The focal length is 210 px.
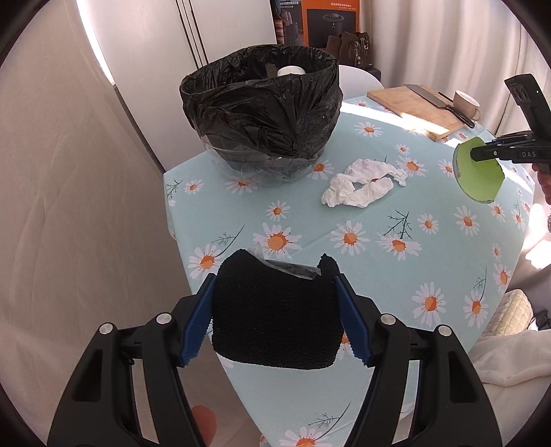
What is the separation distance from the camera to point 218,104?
198 millimetres

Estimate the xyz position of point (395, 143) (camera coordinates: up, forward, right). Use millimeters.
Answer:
(173, 382, 260)

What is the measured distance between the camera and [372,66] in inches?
35.87

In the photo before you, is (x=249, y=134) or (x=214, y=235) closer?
(x=249, y=134)

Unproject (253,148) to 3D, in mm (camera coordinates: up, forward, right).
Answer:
(92, 247, -25)

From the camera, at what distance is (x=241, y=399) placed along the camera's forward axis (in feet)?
0.619

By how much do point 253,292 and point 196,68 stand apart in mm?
1309

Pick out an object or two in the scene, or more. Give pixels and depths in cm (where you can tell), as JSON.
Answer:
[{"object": "cup", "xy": [465, 103]}, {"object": "beige curtain", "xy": [69, 206]}, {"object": "black bag", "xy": [261, 106], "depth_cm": 20.6}, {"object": "crumpled white tissue", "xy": [362, 182], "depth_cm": 31.7}, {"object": "daisy-print cloth", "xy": [344, 240], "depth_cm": 28.5}]

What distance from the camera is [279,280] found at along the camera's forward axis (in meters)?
0.108

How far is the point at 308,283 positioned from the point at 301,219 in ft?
0.687

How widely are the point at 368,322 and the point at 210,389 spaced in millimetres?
584

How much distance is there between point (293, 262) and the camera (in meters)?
0.278

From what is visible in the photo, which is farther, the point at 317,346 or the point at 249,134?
the point at 249,134

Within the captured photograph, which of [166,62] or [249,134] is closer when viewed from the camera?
[249,134]

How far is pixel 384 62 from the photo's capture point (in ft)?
2.791

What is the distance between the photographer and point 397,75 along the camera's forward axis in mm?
847

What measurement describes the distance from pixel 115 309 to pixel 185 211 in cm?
25.8

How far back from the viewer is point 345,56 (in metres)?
0.815
